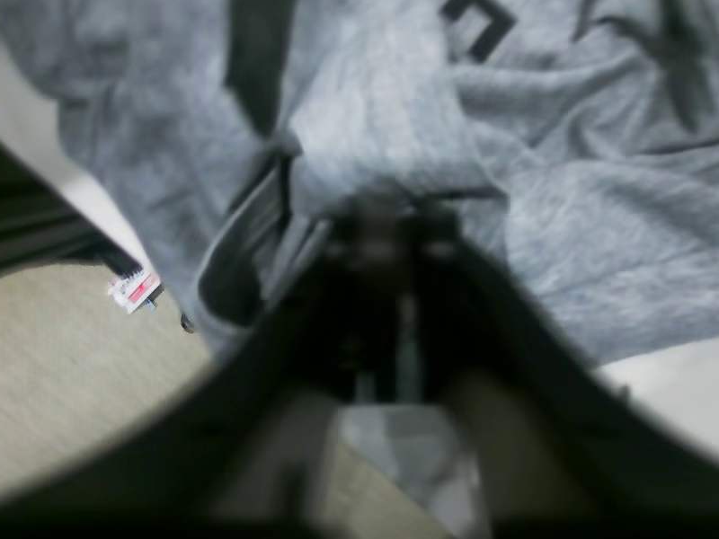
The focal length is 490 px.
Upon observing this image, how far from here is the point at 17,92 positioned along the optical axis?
0.574 ft

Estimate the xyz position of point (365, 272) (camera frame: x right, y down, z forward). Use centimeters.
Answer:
(0.1, 0.1, 9.7)

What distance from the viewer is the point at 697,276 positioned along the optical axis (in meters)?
0.148

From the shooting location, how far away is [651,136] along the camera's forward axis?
0.512ft

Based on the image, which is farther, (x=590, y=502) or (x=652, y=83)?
(x=652, y=83)

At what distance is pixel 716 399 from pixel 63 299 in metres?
1.084

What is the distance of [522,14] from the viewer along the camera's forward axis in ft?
0.509

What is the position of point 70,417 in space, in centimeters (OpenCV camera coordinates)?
(-59.2, 30.3, 107.1)

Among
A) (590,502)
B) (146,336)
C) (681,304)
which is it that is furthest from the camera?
(146,336)

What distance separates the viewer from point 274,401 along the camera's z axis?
65 millimetres

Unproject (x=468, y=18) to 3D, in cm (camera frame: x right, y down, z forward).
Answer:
(3.6, -8.2, 15.6)

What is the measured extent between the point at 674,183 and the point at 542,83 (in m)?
0.050

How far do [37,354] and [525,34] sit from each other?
114.6 cm

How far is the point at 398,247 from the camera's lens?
3.81 inches

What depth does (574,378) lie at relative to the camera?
0.065 meters

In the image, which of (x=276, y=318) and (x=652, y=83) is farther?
(x=652, y=83)

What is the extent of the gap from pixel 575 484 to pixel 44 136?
19.6 cm

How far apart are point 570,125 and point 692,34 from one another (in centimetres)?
4.8

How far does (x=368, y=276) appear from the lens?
97mm

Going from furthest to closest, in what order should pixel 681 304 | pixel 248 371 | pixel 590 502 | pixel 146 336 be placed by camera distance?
1. pixel 146 336
2. pixel 681 304
3. pixel 248 371
4. pixel 590 502

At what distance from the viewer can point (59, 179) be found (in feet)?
0.600

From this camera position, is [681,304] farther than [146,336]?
No

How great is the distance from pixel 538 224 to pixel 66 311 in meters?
1.082
